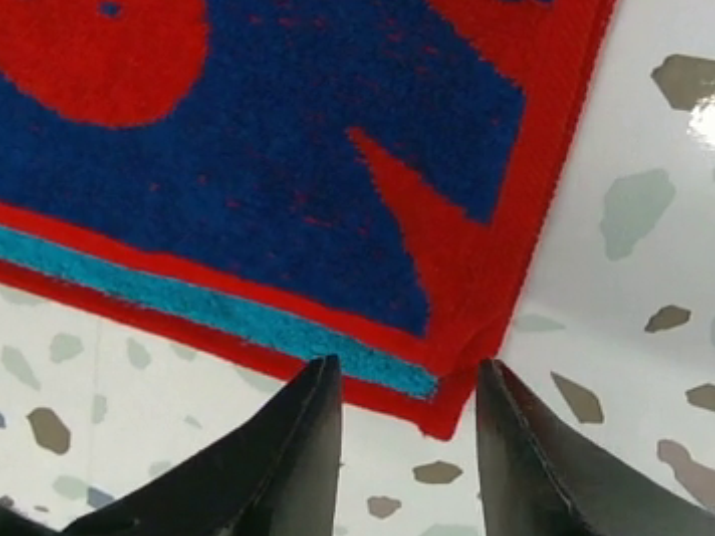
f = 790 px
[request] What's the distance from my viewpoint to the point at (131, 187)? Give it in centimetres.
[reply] about 18.7 centimetres
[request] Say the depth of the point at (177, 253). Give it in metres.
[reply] about 0.192 metres
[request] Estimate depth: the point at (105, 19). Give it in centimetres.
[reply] about 16.8 centimetres
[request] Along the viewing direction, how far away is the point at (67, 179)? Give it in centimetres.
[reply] about 19.1 centimetres
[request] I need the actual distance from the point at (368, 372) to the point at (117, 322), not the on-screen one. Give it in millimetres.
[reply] about 69 millimetres
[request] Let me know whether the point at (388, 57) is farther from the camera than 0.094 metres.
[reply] yep
